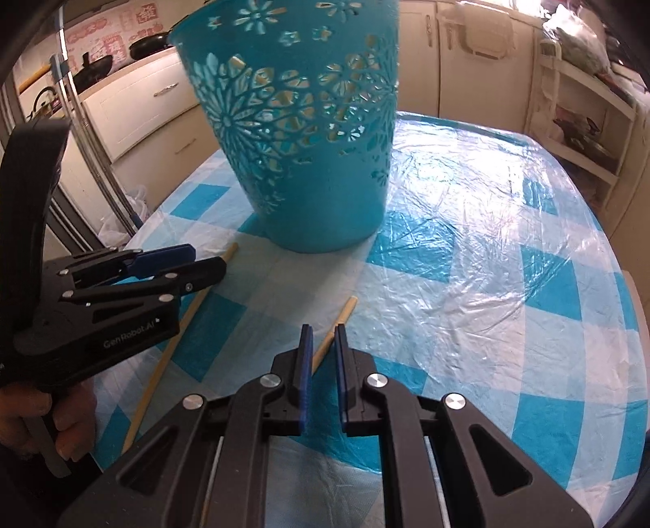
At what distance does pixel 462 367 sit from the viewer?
0.107m

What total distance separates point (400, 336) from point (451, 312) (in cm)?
3.4

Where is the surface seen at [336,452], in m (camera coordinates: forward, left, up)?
(0.093, -0.005, -0.083)

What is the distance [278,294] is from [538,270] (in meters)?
0.183

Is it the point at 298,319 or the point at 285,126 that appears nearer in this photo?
the point at 285,126

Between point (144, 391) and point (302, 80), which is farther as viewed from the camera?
point (144, 391)

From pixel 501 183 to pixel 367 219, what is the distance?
161mm

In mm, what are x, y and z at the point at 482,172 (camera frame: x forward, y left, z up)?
(204, -161, 102)

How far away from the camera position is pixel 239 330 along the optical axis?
0.460 ft

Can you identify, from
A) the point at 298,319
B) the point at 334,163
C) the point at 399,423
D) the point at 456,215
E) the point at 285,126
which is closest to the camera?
the point at 399,423

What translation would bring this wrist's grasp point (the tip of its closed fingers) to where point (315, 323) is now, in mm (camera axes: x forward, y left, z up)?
(8, 7, 8)

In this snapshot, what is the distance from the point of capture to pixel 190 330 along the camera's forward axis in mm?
144

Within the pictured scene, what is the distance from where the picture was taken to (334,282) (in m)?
0.152

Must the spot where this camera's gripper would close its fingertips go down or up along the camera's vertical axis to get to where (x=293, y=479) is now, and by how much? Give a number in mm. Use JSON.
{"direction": "down", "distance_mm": 60}

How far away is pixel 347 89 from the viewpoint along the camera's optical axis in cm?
8.4

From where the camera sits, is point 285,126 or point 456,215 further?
point 456,215

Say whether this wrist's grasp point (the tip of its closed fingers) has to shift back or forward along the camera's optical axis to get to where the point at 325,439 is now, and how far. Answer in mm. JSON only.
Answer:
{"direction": "back", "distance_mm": 32}

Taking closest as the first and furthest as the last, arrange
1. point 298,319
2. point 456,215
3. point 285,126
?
1. point 285,126
2. point 298,319
3. point 456,215

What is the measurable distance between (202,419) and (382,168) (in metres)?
0.146

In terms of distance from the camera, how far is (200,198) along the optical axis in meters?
0.240

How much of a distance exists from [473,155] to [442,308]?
20.5 cm

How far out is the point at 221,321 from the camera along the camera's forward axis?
145 mm

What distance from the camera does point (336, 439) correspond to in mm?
97

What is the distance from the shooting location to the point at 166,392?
0.117m

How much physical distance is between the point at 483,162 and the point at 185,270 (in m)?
0.296

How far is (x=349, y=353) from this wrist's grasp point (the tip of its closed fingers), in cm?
3.5

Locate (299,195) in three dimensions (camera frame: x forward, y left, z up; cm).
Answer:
(12.8, 1.4, 4.0)
